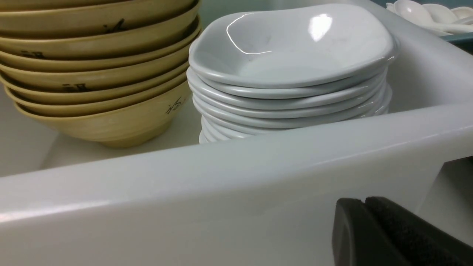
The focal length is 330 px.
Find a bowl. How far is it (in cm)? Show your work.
Pixel: (128, 43)
Edge pixels: (18, 54), (191, 22)
Span in pixels = √((191 - 18)² + (54 - 22)²) = 176 px
Actual span ≈ 15.0 cm
Distance from the camera = focal length × actual span / span in pixels = 330 × 15.0 / 176 = 28.1 cm
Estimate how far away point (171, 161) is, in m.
0.142
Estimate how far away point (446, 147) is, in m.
0.143
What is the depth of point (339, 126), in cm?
15.0
